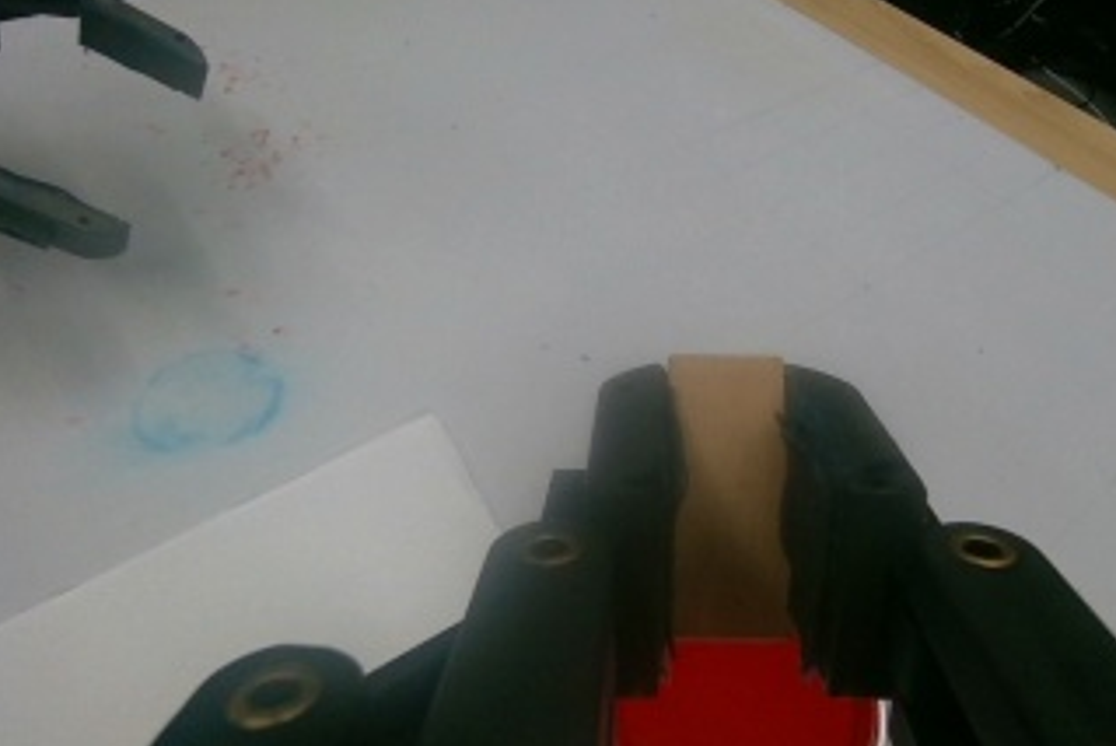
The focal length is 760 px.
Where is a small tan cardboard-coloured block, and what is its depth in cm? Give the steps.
Position in the image: (725, 387)
Endpoints: (727, 357), (734, 634)
Apparent span = sqrt((734 - 727)^2 + (634 - 357)^2) = 277 px
Physical span ≈ 3.5 cm
Depth = focal length * physical span / apparent span = 760 * 3.5 / 277 = 9.6 cm
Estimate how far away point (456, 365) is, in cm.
28.0
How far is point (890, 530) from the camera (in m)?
0.08
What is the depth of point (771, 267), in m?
0.32
